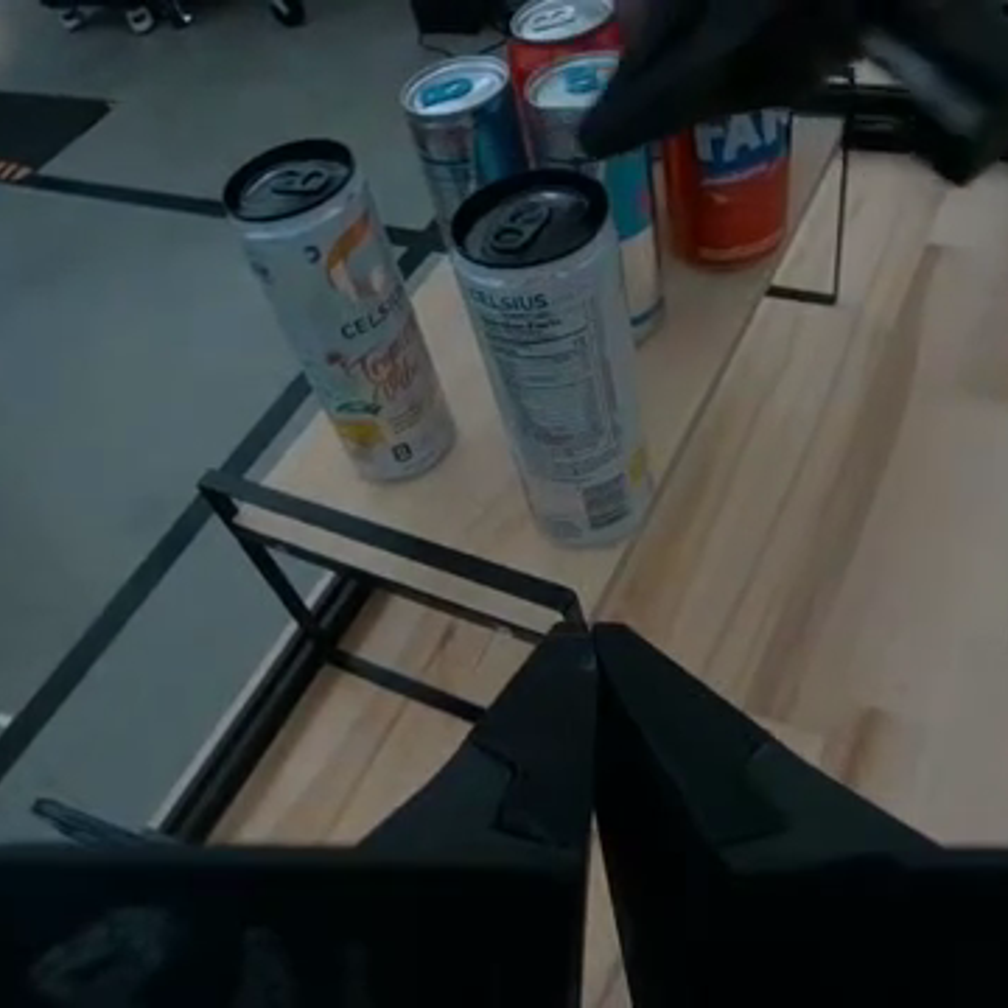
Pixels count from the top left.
If the blue can at <460, 93> were mistakenly moved to exactly where the silver can at <298, 194> is, would it shift to the left or right?
=> Left.
Which way does the red can at <726, 158> travel if it's shoved outward, away from the photo's middle, left or right?
=> Right.
If the blue can at <460, 93> and the silver can at <298, 194> were packed into a tray keeping their left-to-right order from the photo, which end would the blue can at <460, 93> go in, right or left?
=> Right.
Hooking the red can at <726, 158> and towing it leftward across the picture would take it which way, away from the centre or toward the centre?
=> Toward the centre.
